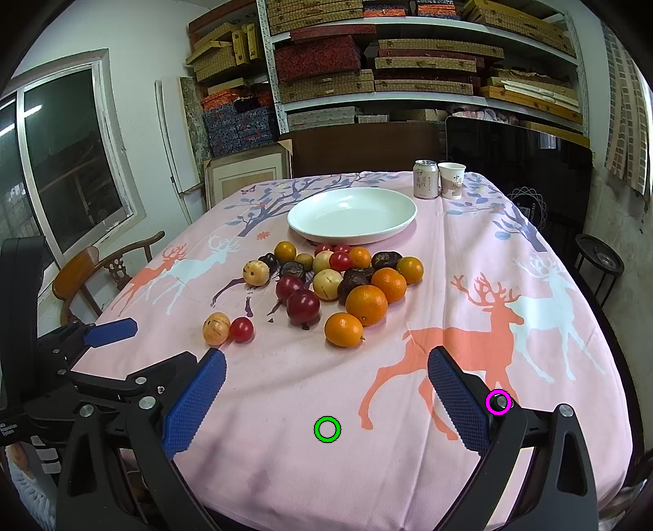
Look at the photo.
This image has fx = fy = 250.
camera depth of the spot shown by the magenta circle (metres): 0.063
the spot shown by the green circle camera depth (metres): 0.192
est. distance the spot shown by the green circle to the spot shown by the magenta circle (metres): 0.168
